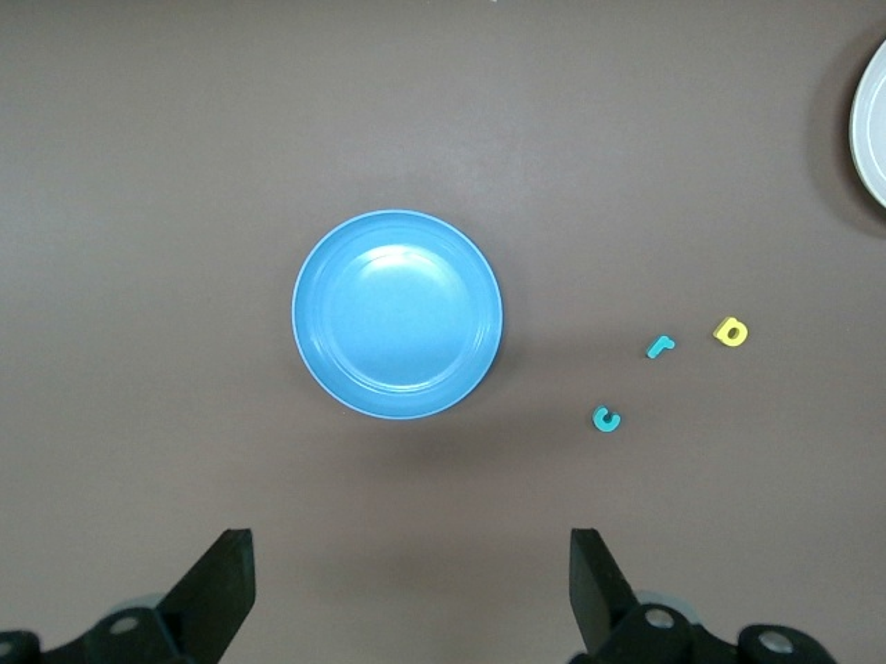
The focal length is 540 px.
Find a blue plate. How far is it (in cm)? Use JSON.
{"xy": [398, 313], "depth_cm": 51.8}
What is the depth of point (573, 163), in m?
0.493
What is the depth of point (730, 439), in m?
0.526
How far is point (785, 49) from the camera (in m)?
0.468
